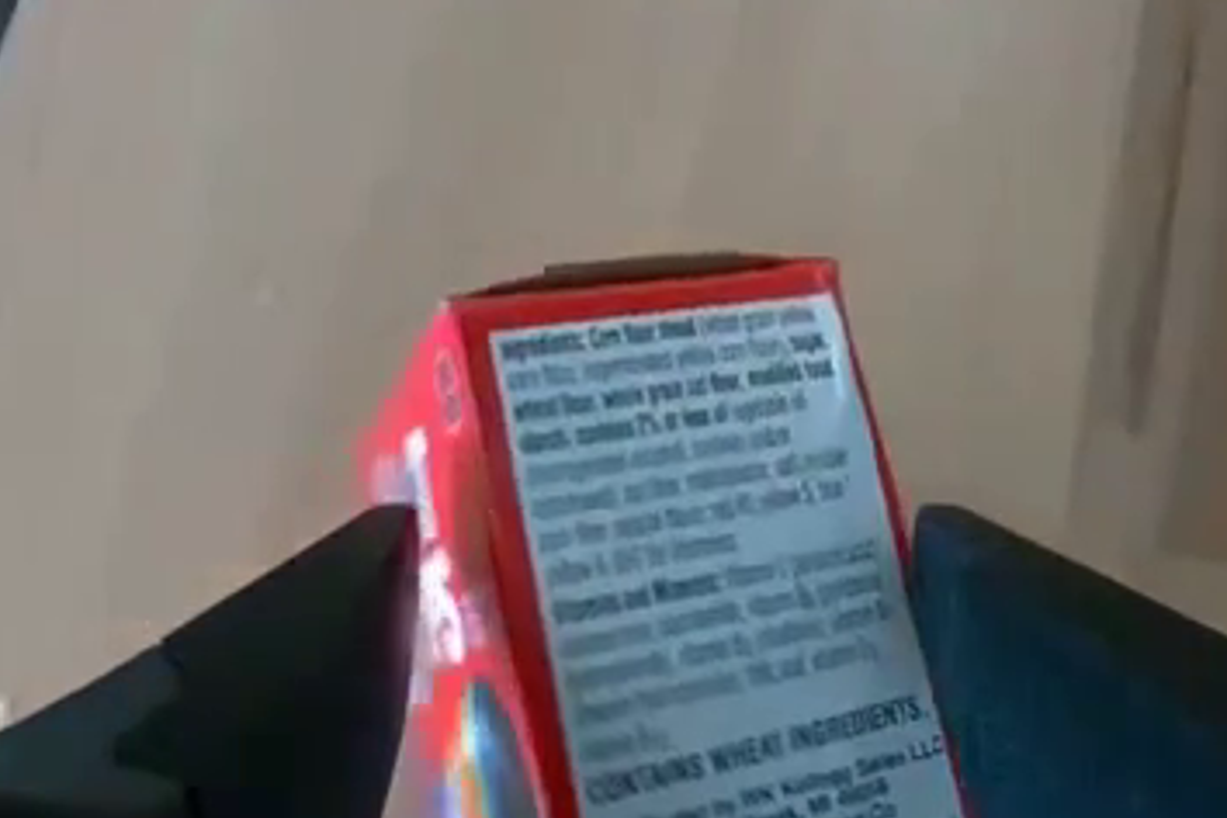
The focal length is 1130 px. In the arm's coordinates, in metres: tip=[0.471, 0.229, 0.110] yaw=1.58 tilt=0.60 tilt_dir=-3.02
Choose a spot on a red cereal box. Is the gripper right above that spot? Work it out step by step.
Red cereal box: at (674, 597)
Where the gripper would land: (683, 562)
Error right in the image ≈ -0.001 m
Error up in the image ≈ -0.004 m
Image right, in the arm's axes = (cos(yaw), sin(yaw)) = (cos(1.58), sin(1.58)) = (-0.009, 1.000)
Image up, in the arm's axes = (-sin(yaw), cos(yaw)) = (-1.000, -0.009)
Move = error right × image right + error up × image up = -0.001 × (-0.009, 1.000) + (-0.004) × (-1.000, -0.009) = (0.004, -0.001) m
Target = tip + move = (0.471, 0.229) + (0.004, -0.001) = (0.475, 0.228) m
Length of the move = √(0.004² + (-0.001)²) = 0.004 m
Lined up (within 0.02 m)? 0.004 < 0.02, so yes
